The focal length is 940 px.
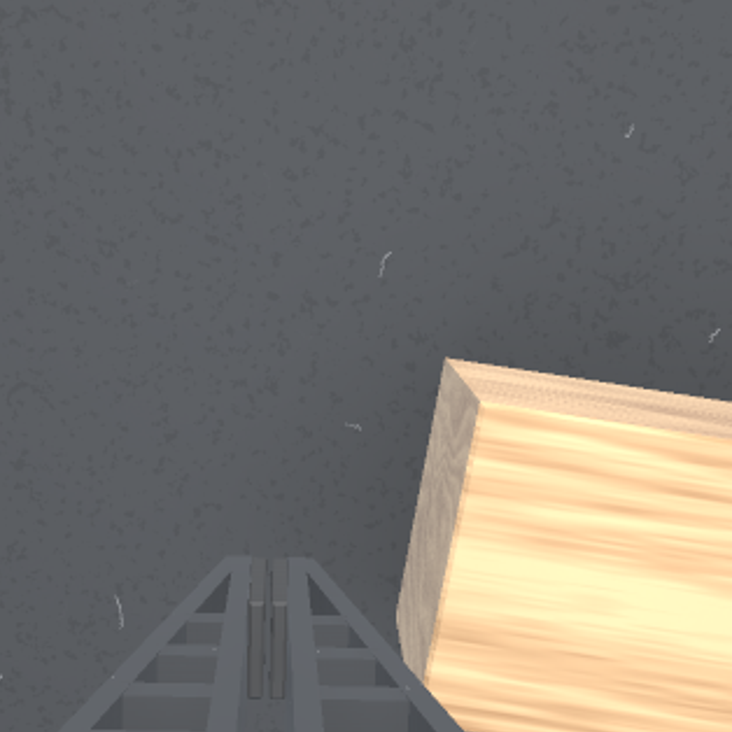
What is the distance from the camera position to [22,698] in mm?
181

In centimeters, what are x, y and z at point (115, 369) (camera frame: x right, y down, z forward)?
(-4.7, 0.1, 17.1)

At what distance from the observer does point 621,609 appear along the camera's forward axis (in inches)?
5.47

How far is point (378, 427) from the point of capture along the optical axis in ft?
0.573

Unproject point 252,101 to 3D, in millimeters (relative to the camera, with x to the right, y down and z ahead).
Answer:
(-20, -46, 164)

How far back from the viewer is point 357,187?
0.168 metres

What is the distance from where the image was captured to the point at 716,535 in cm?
13.8

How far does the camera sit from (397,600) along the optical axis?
180 millimetres

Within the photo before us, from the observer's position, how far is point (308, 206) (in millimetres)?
168

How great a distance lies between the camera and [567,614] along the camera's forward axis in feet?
0.455
